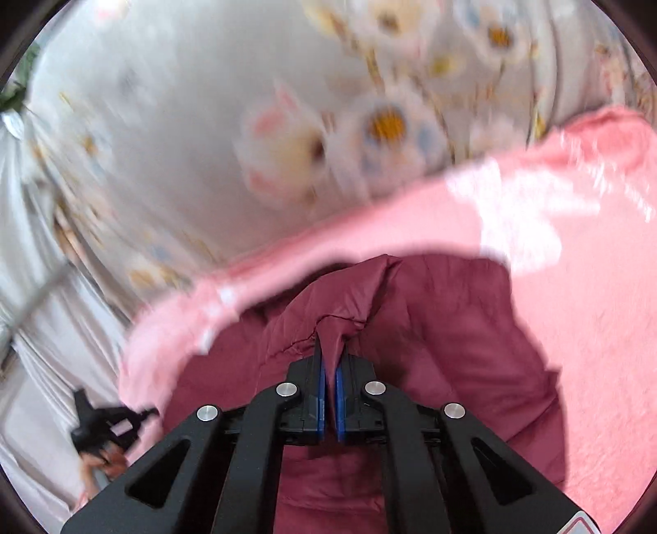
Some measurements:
the spot at pixel x=209, y=312 distance to camera:
56 cm.
distance from camera to the spot at pixel x=247, y=72:
28 cm.
distance between the spot at pixel x=150, y=238 and the spot at pixel x=438, y=243:
64 cm.
distance the spot at pixel x=301, y=379 to the spot at pixel x=247, y=72:
41 cm.
the spot at pixel x=150, y=238 camera distance:
53 cm.
